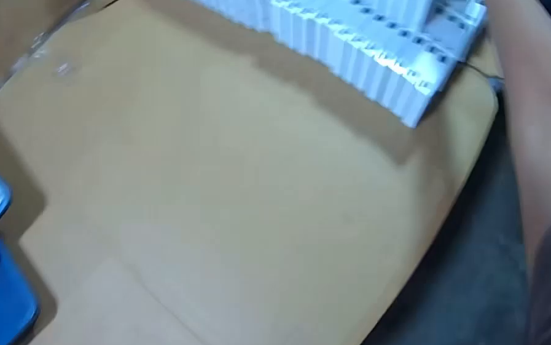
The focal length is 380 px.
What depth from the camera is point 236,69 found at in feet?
1.877

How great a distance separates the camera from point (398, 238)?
1.569 ft

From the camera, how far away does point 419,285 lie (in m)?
1.035

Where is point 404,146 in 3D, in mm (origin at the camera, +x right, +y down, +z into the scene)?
(186, -35, 519)

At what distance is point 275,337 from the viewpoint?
433 millimetres

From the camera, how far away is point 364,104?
54.3 centimetres

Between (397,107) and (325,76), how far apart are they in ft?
0.393

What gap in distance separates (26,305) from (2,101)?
39.3 centimetres

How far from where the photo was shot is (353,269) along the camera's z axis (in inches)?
18.27

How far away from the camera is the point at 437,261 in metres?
1.060

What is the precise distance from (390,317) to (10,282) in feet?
3.105

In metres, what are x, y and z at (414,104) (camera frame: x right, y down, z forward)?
(0.194, -0.090, 0.492)

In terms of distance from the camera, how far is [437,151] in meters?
0.520

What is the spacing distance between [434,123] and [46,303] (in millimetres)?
626

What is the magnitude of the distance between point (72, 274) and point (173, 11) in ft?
1.602

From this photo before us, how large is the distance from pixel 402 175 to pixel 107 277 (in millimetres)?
426

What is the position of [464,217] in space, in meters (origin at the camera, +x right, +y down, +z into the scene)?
(0.624, 0.143, 1.119)

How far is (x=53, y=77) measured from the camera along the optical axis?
57.6 centimetres
